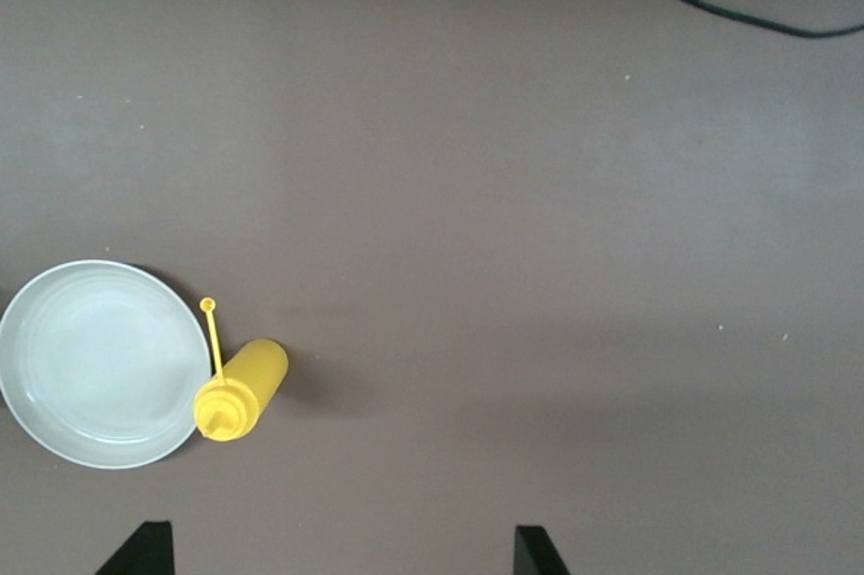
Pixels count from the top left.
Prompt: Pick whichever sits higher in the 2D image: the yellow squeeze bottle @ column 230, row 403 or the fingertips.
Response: the yellow squeeze bottle @ column 230, row 403

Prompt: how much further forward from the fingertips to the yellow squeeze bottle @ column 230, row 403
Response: approximately 24.3 centimeters

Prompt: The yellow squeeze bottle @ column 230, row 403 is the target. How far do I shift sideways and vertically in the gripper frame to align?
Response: left: 9.6 centimeters; down: 2.2 centimeters

